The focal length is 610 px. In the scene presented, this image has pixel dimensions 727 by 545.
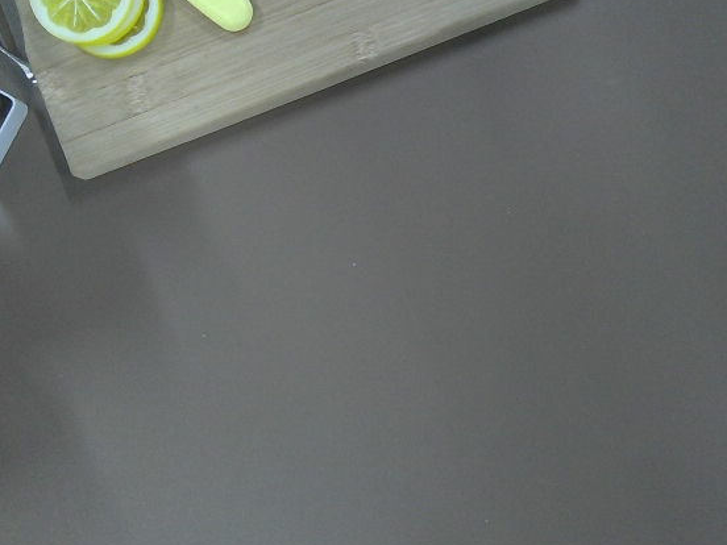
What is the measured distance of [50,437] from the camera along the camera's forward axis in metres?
0.371

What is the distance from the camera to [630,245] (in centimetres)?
36.9

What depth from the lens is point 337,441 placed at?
1.212 ft

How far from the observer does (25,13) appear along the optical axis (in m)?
0.357

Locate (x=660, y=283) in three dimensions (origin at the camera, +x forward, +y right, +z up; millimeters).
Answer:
(369, 180, -7)

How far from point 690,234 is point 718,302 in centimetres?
4.4

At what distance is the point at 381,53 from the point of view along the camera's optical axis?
14.03 inches

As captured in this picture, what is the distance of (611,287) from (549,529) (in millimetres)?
151

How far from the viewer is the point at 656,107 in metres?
0.370

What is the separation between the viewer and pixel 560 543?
36.8cm

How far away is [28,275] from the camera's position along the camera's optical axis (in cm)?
37.2

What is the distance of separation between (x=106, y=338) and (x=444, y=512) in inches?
9.02

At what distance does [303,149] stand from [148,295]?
0.423 feet

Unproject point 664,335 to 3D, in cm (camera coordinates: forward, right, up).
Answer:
(36.9, 18.2, -3.8)

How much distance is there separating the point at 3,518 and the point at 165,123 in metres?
0.257

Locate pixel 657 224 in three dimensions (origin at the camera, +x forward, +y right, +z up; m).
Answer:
(0.369, 0.178, 0.029)

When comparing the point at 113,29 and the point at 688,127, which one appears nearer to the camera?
the point at 113,29

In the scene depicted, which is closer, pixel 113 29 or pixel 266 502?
pixel 113 29

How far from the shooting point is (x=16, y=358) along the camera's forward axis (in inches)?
14.62

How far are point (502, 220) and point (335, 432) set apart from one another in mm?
163
